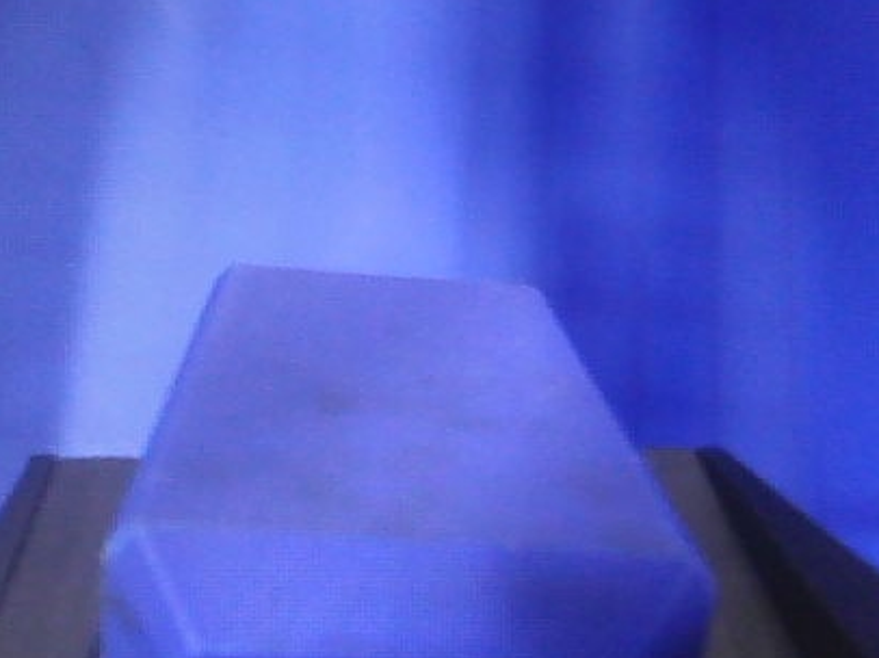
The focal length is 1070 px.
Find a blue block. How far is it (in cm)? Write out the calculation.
Pixel: (399, 561)
Edge pixels: (115, 529), (676, 529)
Span in the image = 676 - 115 = 561 px
Physical span: about 3.9 cm
Distance from the camera = focal length * physical span / span in the image = 1070 * 3.9 / 561 = 7.4 cm
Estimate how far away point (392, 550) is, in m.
0.071
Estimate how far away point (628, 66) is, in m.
0.398
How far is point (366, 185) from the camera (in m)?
0.373
